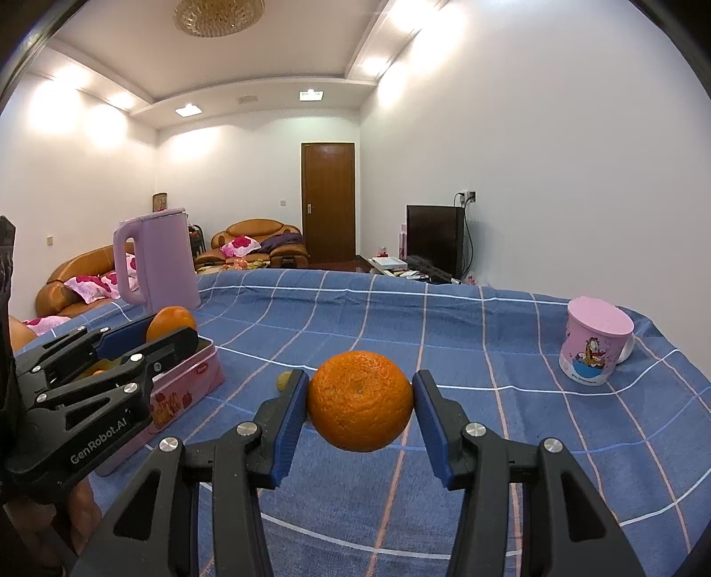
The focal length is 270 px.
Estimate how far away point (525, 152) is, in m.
0.983
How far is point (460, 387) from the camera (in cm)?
26.7
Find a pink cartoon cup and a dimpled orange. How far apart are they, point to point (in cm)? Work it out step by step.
Pink cartoon cup: pixel (589, 343), depth ≈ 22.8 cm
Dimpled orange: pixel (361, 399), depth ≈ 10.0 cm
Offset across the image ≈ 26.4 cm
Depth offset = 22.8 - 10.0 = 12.8 cm
Total distance = √(offset across the image² + depth offset²) = √(26.4² + 12.8²) = 29.3 cm
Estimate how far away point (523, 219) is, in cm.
111.4
